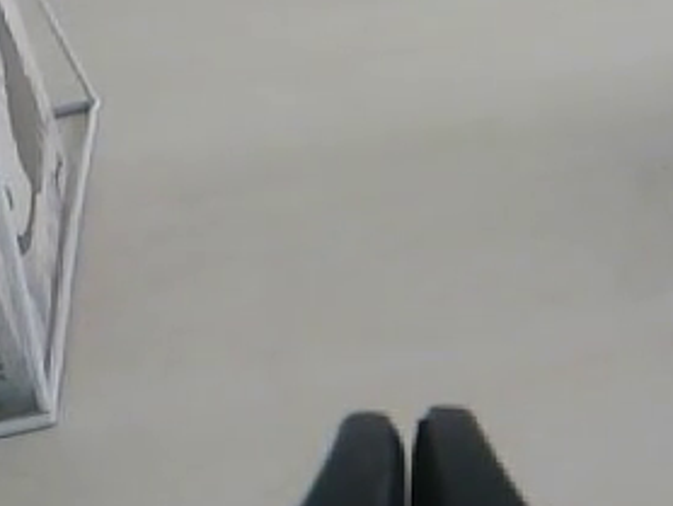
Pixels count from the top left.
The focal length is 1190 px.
The photo places point (286, 88) at a depth of 52 cm.
The photo places point (114, 480) at a depth of 36 cm.
The photo places point (141, 444) at a depth of 37 cm.
The photo places point (364, 364) at a depth of 38 cm.
